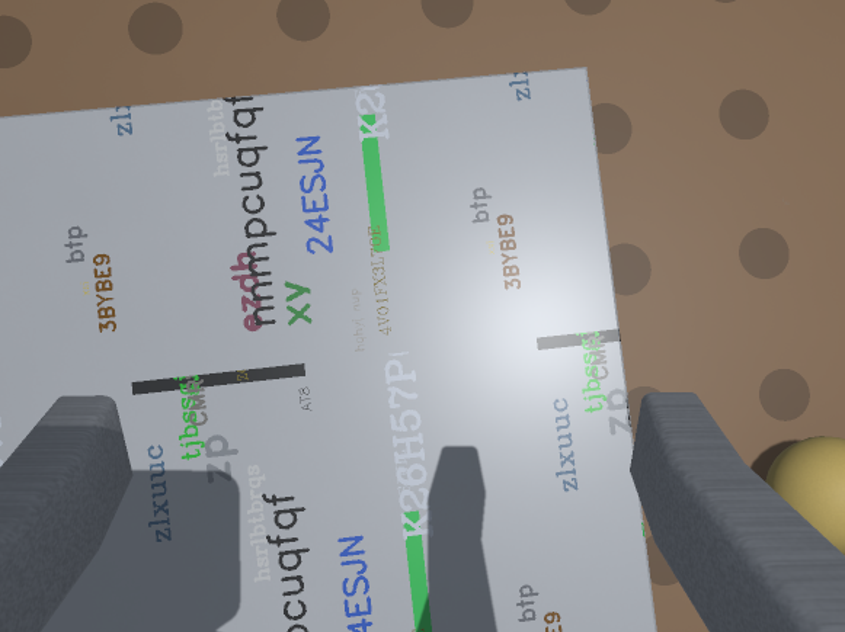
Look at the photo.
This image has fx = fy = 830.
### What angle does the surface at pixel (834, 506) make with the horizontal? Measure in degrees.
23°

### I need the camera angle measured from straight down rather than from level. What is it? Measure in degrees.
6°

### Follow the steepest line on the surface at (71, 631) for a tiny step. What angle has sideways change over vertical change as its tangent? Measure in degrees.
90°

